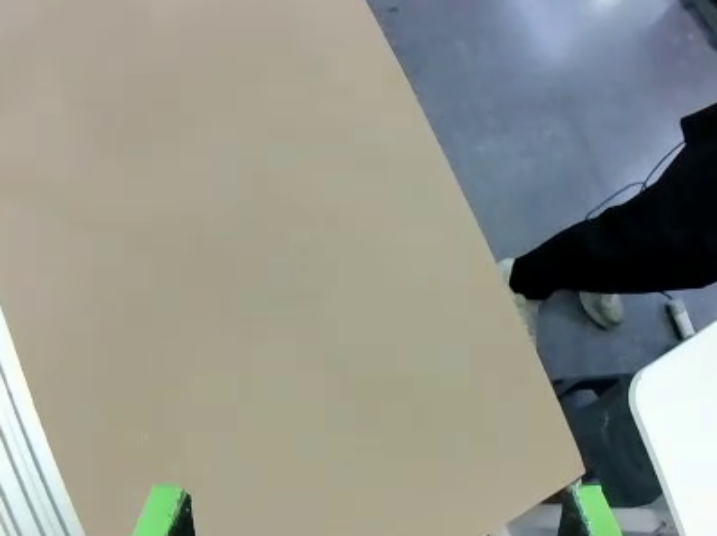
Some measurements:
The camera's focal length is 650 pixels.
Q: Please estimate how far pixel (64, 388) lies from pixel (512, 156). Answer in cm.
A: 173.1 cm
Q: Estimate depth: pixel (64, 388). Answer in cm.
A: 65.2 cm
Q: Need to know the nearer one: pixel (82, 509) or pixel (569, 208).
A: pixel (82, 509)
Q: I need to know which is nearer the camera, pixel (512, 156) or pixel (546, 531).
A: pixel (546, 531)
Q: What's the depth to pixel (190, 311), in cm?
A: 72.1 cm
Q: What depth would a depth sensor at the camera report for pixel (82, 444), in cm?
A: 64.0 cm
